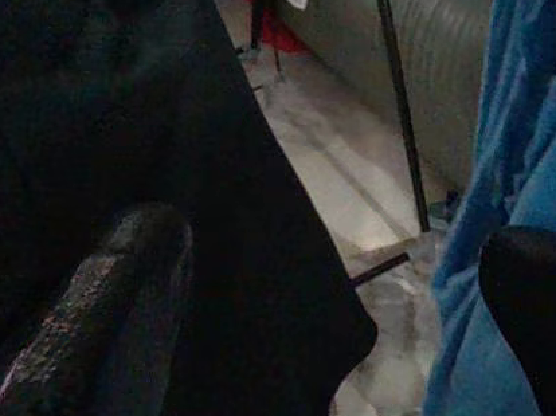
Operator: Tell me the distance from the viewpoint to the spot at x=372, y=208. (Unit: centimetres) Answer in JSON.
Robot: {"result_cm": 103.7}
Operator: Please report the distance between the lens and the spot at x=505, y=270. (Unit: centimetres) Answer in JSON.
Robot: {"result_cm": 9.4}
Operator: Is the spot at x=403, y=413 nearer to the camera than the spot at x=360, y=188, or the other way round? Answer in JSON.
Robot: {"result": "spot at x=403, y=413"}
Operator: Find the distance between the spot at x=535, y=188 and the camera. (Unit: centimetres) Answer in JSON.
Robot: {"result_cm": 29.1}
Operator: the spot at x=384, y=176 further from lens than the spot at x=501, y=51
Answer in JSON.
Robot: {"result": true}
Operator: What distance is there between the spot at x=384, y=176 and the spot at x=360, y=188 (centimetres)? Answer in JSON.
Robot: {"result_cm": 6.0}
